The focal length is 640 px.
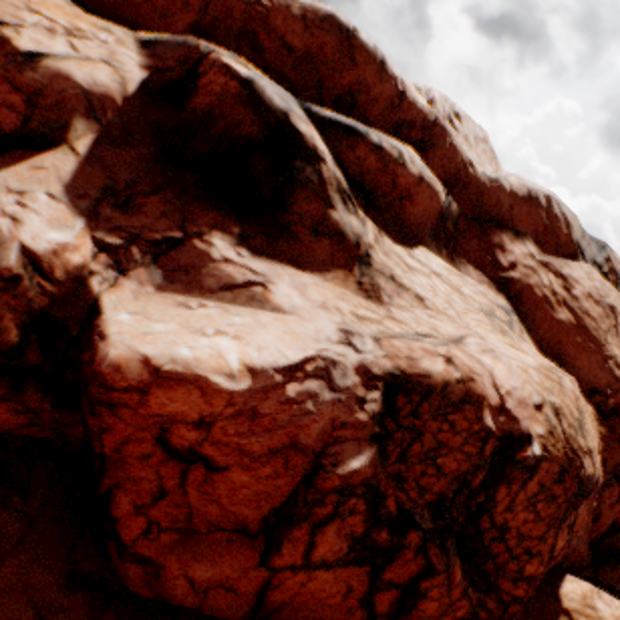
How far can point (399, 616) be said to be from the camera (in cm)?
1694

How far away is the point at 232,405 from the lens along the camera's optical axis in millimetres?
14886

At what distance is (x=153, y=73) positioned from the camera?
23807 millimetres

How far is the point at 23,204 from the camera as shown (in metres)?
17.4

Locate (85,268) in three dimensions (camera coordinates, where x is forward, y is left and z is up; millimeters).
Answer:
(17912, 5571, 924)

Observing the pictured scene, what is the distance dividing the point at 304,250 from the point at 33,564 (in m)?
11.9

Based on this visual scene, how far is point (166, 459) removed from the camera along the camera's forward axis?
607 inches

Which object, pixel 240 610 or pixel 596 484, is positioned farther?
pixel 596 484

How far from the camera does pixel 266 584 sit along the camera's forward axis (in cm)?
1568

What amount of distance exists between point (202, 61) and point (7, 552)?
1640cm

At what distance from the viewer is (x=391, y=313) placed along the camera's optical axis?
69.0ft

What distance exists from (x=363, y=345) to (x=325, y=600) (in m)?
7.04

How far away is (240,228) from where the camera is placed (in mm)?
21331

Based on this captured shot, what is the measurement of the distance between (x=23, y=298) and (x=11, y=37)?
843 centimetres

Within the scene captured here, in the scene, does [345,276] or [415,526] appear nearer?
[415,526]

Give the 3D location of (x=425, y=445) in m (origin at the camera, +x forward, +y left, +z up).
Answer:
(16.88, -3.19, -3.71)

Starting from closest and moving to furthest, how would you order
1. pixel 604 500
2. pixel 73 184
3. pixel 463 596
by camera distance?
pixel 463 596 < pixel 73 184 < pixel 604 500

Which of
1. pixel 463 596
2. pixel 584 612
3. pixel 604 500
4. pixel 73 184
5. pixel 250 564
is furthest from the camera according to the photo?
pixel 604 500

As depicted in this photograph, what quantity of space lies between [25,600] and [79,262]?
822 centimetres

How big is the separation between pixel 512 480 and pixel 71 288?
42.7 feet

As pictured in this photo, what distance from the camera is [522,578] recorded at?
1854 centimetres

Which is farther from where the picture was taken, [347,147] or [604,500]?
[604,500]

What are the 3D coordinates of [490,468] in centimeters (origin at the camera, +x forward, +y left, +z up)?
(1753, -521, -456)
